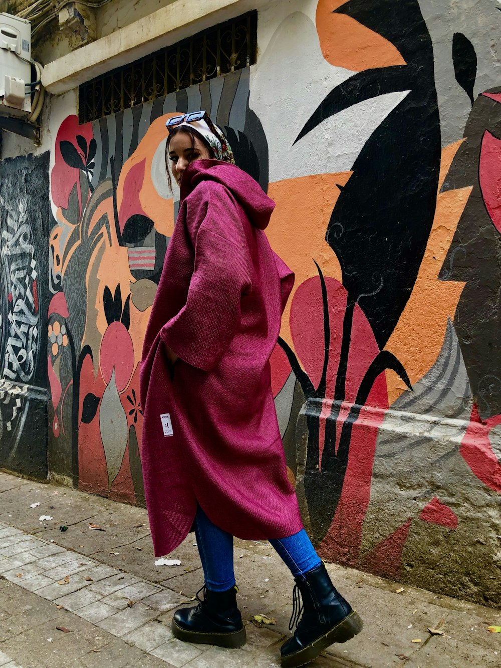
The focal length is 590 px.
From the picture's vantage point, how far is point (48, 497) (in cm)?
481

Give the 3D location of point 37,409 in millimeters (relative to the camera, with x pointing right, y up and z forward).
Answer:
(-1935, -688, 5375)

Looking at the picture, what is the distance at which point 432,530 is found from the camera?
9.23 ft

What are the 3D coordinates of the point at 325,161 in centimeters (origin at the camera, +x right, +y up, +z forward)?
(43, 98, 336)

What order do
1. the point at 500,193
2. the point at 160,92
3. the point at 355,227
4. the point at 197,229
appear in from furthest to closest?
1. the point at 160,92
2. the point at 355,227
3. the point at 500,193
4. the point at 197,229

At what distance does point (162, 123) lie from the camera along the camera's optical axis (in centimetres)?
436

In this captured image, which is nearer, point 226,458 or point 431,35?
point 226,458

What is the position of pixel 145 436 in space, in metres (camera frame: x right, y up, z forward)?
(-0.40, -0.40, 2.27)

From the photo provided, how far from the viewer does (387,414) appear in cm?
303

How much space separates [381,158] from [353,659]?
2357 millimetres

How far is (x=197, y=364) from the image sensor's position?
2104 mm

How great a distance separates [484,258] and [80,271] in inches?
136

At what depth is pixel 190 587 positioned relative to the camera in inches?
117

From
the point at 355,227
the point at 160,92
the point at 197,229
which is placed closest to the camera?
the point at 197,229

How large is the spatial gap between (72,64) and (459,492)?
4463 millimetres

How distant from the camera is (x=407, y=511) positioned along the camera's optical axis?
2910mm

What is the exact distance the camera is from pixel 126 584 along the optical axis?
3.02 metres

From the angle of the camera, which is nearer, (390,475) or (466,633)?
(466,633)

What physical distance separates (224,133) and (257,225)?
1815 millimetres

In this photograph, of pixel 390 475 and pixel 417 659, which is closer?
pixel 417 659

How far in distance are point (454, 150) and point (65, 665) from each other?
2.79 meters

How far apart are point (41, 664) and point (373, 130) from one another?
2909 mm

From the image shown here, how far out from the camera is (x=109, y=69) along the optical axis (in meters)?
4.83
